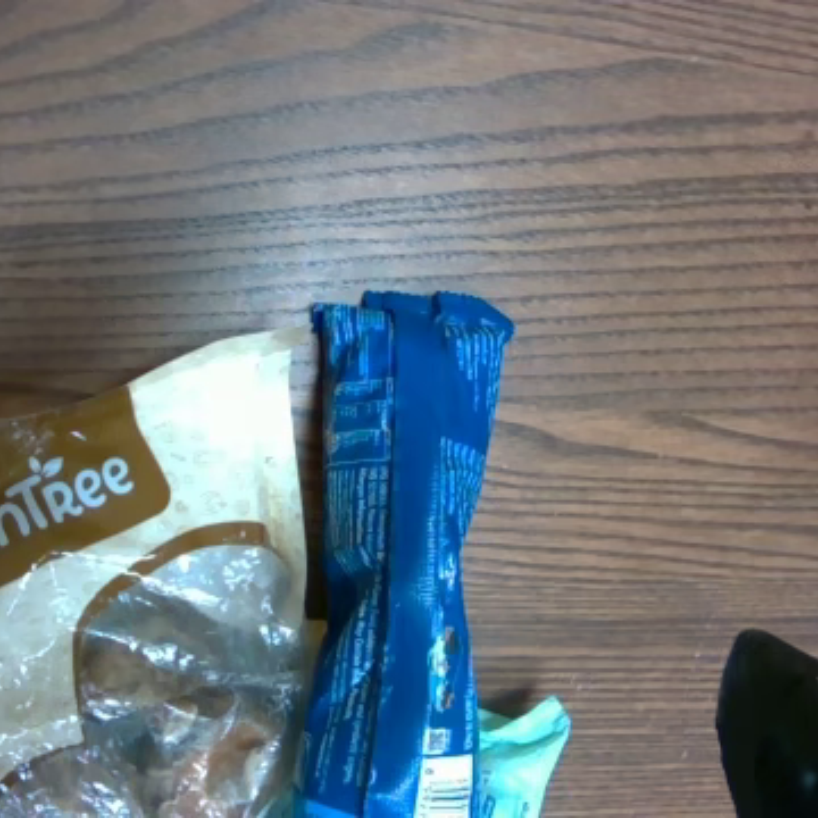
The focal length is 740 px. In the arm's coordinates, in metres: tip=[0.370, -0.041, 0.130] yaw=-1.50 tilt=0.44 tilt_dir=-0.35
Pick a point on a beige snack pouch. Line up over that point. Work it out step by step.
Beige snack pouch: pixel (73, 535)
Going straight down, the gripper lands at: (242, 513)
Error right in the picture ≈ -0.042 m
Error up in the picture ≈ -0.003 m
Picture right, in the arm's axes = (cos(yaw), sin(yaw)) = (cos(-1.50), sin(-1.50)) = (0.071, -0.997)
Picture up, in the arm's axes = (-sin(yaw), cos(yaw)) = (0.997, 0.071)
Move = error right × picture right + error up × picture up = -0.042 × (0.071, -0.997) + (-0.003) × (0.997, 0.071) = (-0.006, 0.042) m
Goal = tip + move = (0.370, -0.041) + (-0.006, 0.042) = (0.364, 0.001) m
Length of the move = √((-0.006)² + 0.042²) = 0.042 m
Already lined up (within 0.02 m)? 0.042 ≥ 0.02, so no
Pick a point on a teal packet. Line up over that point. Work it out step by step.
Teal packet: pixel (523, 741)
Going straight down, the gripper lands at: (242, 513)
Error right in the picture ≈ 0.092 m
Error up in the picture ≈ -0.080 m
Picture right, in the arm's axes = (cos(yaw), sin(yaw)) = (cos(-1.50), sin(-1.50)) = (0.071, -0.997)
Picture up, in the arm's axes = (-sin(yaw), cos(yaw)) = (0.997, 0.071)
Move = error right × picture right + error up × picture up = 0.092 × (0.071, -0.997) + (-0.080) × (0.997, 0.071) = (-0.073, -0.097) m
Goal = tip + move = (0.370, -0.041) + (-0.073, -0.097) = (0.297, -0.138) m
Length of the move = √((-0.073)² + (-0.097)²) = 0.121 m
Already lined up (within 0.02 m)? 0.121 ≥ 0.02, so no
